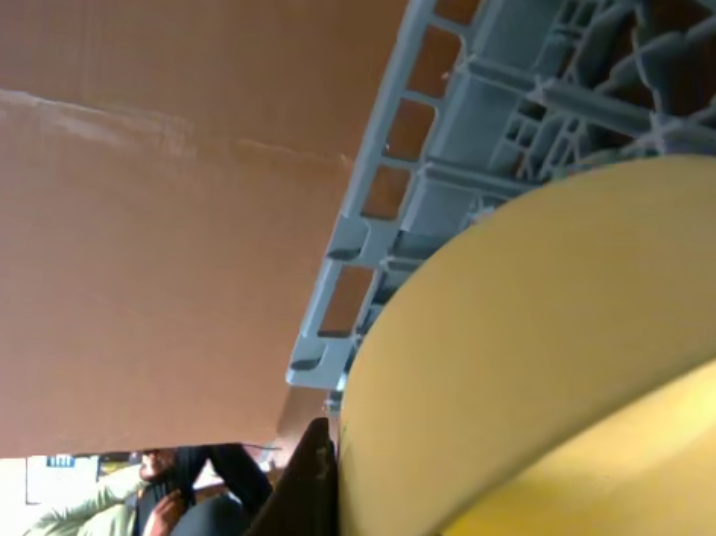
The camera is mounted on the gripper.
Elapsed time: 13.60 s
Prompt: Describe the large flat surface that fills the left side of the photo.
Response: It is a plain brown surface with a pale scuffed line running across it.

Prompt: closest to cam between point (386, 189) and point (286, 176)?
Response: Point (386, 189)

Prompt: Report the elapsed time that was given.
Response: The elapsed time is 13.60 s.

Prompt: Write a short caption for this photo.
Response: A close-up of a rounded yellow object beside a plastic rack, with people in the background.

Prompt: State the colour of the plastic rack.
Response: The plastic rack is blue-grey.

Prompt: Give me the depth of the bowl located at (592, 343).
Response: 5.7 cm

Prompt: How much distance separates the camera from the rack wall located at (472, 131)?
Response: 30.7 cm

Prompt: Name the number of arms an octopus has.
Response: An octopus has eight arms.

